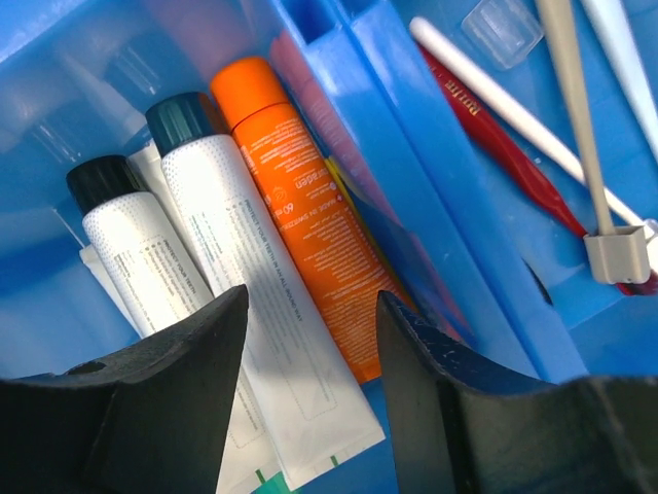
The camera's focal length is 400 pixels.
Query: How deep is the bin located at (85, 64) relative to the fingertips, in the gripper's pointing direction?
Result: 2.1 centimeters
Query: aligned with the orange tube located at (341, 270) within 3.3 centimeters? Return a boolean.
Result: True
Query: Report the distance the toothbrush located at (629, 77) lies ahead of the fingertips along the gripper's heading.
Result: 10.4 centimeters
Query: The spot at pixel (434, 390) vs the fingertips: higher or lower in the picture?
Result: Lower
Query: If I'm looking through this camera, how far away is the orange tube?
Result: 17.0 centimeters
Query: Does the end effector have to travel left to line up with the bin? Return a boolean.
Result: True
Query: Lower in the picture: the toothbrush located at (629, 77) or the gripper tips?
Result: The gripper tips
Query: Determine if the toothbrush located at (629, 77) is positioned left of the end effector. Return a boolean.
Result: False
